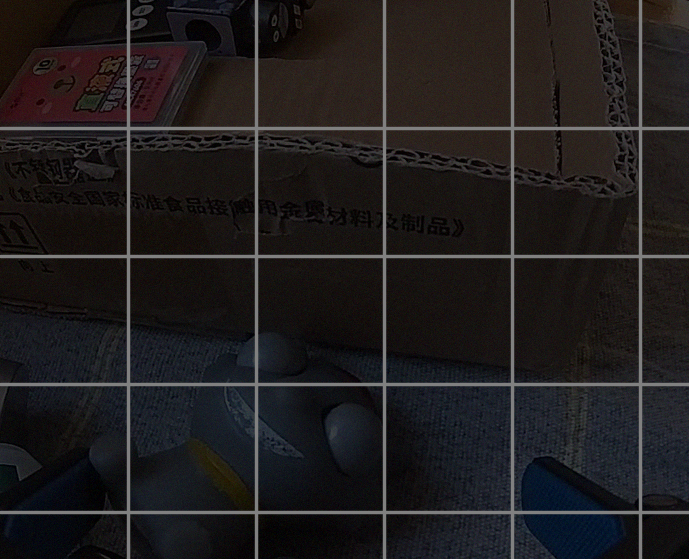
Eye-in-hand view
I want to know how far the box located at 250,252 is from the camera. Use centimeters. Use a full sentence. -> From the lens, the box located at 250,252 is about 15.9 cm away.
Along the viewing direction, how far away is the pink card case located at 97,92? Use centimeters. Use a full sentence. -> Along the camera's viewing axis, the pink card case located at 97,92 is 23.8 cm out.
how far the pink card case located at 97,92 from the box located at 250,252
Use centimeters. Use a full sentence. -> The distance from the pink card case located at 97,92 to the box located at 250,252 is 12.9 cm.
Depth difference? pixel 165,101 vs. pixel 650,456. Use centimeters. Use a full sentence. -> Subtracting the depth of pixel 650,456 from that of pixel 165,101 gives 6.2 cm.
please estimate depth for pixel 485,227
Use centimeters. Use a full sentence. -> Judging by eye, pixel 485,227 is 13.7 cm from the camera.
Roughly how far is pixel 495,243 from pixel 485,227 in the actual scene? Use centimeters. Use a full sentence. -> The estimated distance from pixel 485,227 to pixel 495,243 is 0.6 cm.
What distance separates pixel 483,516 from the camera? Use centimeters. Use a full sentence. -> Pixel 483,516 appears at a camera distance of 16.3 cm.
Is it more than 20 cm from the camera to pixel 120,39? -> Yes.
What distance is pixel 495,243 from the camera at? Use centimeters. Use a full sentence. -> The z-distance from the camera to pixel 495,243 is 14.1 cm.
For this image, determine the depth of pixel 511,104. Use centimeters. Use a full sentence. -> The range from the camera to pixel 511,104 is 23.2 cm.
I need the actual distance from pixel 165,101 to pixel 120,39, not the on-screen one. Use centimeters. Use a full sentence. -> Pixel 165,101 and pixel 120,39 sit about 6.9 cm from each other.
